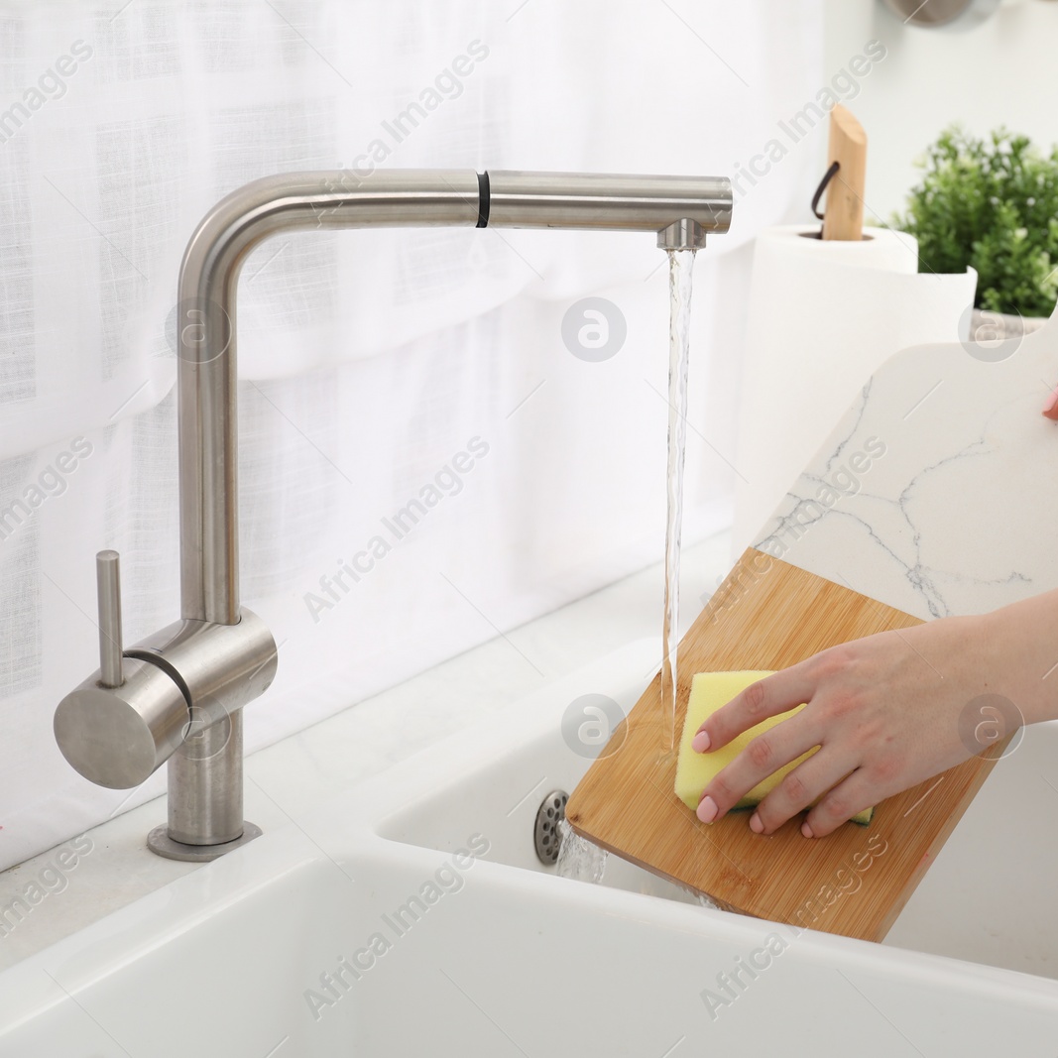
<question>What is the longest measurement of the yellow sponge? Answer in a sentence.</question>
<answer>I'd say 100 mm.</answer>
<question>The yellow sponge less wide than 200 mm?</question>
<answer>Yes.</answer>
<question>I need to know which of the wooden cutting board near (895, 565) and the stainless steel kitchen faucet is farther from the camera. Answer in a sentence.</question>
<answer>The wooden cutting board is the more distant one.</answer>
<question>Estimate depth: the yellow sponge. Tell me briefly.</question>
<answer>Close to 968 mm.</answer>
